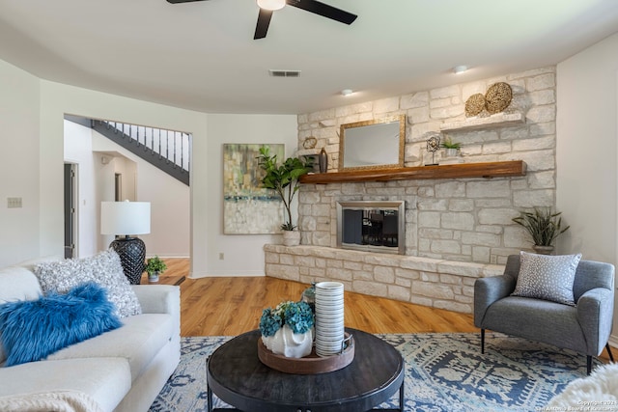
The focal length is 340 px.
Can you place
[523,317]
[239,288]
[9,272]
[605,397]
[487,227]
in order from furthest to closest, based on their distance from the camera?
[239,288]
[487,227]
[523,317]
[9,272]
[605,397]

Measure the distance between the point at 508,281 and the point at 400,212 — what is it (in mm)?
1707

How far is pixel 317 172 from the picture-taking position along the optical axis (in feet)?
16.6

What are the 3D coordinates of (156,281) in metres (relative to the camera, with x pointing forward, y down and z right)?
(2.77, 0.61, -1.22)

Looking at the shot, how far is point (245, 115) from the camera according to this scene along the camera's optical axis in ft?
17.6

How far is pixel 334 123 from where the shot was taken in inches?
198

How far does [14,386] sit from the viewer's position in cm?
131

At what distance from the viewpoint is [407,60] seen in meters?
3.34

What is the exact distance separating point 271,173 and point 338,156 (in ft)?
3.29

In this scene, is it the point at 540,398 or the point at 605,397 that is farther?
the point at 540,398

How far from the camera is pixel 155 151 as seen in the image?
7.52 m

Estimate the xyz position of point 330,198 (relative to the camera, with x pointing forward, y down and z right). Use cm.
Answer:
(507, -11, 32)

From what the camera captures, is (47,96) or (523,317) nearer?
(523,317)

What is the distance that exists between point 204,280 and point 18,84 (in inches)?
125

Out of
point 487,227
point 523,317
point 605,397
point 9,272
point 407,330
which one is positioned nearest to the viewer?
point 605,397

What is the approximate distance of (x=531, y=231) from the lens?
135 inches

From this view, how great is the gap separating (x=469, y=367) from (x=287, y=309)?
1661 mm

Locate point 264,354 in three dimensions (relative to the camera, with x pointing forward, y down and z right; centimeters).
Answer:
(156, 67, -20)

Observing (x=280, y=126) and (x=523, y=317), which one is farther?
(x=280, y=126)

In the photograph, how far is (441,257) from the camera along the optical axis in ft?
13.4

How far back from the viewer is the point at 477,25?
2.68m

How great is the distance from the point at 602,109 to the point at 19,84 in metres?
5.57

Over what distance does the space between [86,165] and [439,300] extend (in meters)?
6.75
